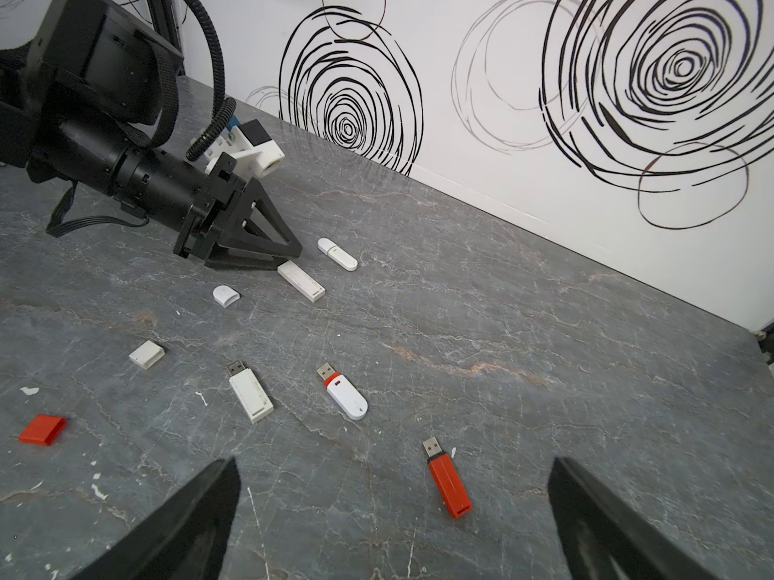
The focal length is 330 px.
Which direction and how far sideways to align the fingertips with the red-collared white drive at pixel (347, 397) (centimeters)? 4.2 centimetres left
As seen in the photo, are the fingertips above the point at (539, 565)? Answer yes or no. yes
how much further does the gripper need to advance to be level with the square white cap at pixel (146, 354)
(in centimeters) ~15.1 centimetres
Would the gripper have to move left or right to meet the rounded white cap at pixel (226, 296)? left
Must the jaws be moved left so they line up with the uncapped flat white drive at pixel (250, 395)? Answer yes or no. yes
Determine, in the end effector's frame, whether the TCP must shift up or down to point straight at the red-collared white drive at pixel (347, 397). down
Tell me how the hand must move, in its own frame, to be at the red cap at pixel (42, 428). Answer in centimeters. 23.7 centimetres left; 8.8 centimetres down; 9.0 centimetres forward
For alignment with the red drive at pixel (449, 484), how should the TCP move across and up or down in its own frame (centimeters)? 3.9 centimetres right; 14.2 centimetres down
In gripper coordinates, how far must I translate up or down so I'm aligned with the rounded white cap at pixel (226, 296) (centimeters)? 6.1 centimetres down
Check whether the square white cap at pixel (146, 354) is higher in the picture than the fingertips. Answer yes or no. yes
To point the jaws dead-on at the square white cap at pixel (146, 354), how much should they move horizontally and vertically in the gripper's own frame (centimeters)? 20.4 centimetres left; 7.5 centimetres down
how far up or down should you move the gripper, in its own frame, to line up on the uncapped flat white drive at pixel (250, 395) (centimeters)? 9.9 centimetres down
